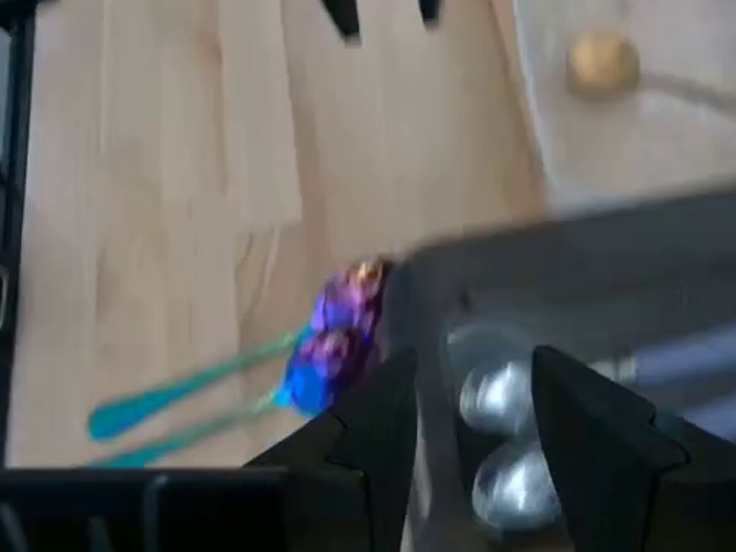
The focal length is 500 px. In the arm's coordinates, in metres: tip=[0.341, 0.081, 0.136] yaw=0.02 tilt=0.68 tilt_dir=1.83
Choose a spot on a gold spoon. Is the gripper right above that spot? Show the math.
Gold spoon: at (604, 62)
Going straight down, the gripper lands at: (508, 398)
Offset right in the picture ≈ 0.061 m
Offset up in the picture ≈ 0.188 m
Picture right, in the arm's axes = (cos(yaw), sin(yaw)) = (cos(0.02), sin(0.02)) = (1.000, 0.020)
Picture up, in the arm's axes = (-sin(yaw), cos(yaw)) = (-0.020, 1.000)
Move = offset right × picture right + offset up × picture up = 0.061 × (1.000, 0.020) + 0.188 × (-0.020, 1.000) = (0.057, 0.189) m
New position = tip + move = (0.341, 0.081) + (0.057, 0.189) = (0.398, 0.270) m
Length of the move = √(0.057² + 0.189²) = 0.197 m
Lined up (within 0.02 m)? 0.197 ≥ 0.02, so no
